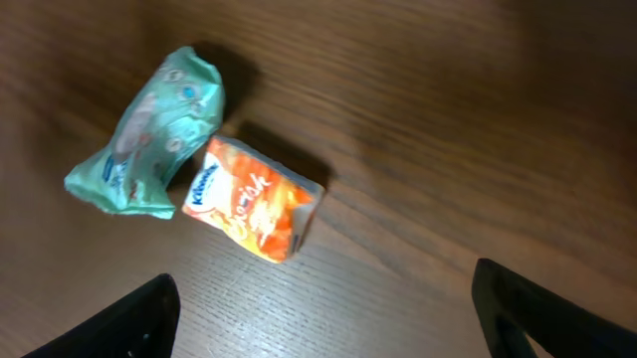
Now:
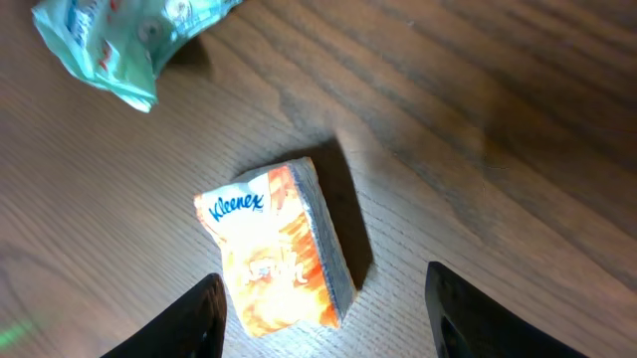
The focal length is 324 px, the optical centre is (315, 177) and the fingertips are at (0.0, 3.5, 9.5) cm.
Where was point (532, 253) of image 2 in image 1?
[433, 278]
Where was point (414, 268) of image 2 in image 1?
[347, 300]
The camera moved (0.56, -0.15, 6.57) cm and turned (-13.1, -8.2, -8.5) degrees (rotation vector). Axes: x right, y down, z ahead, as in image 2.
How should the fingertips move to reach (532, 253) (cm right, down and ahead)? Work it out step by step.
In image 1: (433, 278)
Lens distortion: small
With the camera's turn undone = (433, 278) rotated by (13.1, 8.2, 8.5) degrees = (470, 224)
Parallax in x = 470 − 532 = -62 px
Pixels from centre = 470 − 315 = 155 px
Depth = (focal length × move right − pixels from centre × move ahead) ÷ parallax = (324 × 0.56 − 155 × 6.57) ÷ (-62) = (181.44 − 1018.35) ÷ (-62) = -836.91 ÷ (-62) = 13.5 cm
Right of the camera ≈ 9.2 cm
Down from the camera ≈ 3.2 cm
From the fingertips = (right, down, depth) − fingertips = (9.2, 3.2, 13.5) − (0.0, 3.5, 9.5) = (9.2, -0.3, 4.0) cm
Is that point where the fingertips would close? no
